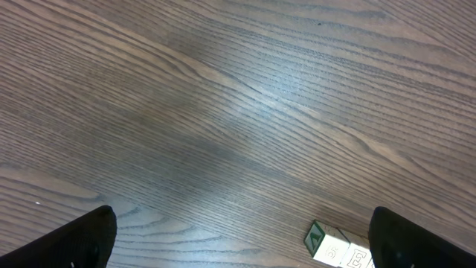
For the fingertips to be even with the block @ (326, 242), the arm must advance 4.0 inches.
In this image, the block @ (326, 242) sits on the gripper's right.
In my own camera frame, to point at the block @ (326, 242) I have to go down.
